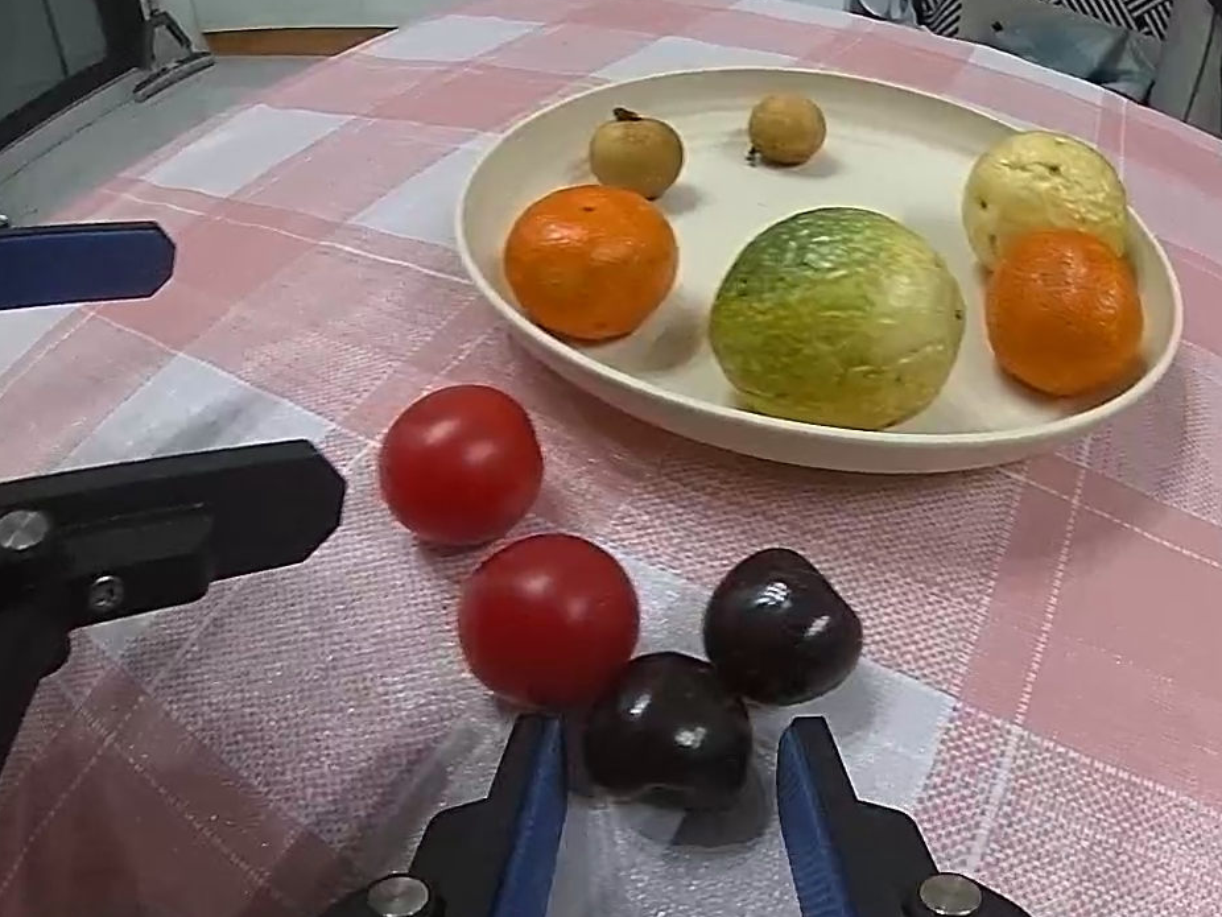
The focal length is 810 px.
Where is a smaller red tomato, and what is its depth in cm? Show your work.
Position in the image: (458, 453)
Edges: (380, 487), (539, 447)
Span in pixels = √((539 − 380)² + (487 − 447)²) = 164 px
Real span ≈ 3.1 cm
Distance = focal length × real span ÷ span in pixels = 810 × 3.1 ÷ 164 = 15.3 cm
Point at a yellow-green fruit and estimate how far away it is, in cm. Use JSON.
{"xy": [839, 316], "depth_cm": 13.7}
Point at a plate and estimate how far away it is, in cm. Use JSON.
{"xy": [898, 155], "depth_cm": 25.5}
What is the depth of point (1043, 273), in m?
0.164
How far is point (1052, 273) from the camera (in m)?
0.163
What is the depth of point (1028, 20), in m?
1.244
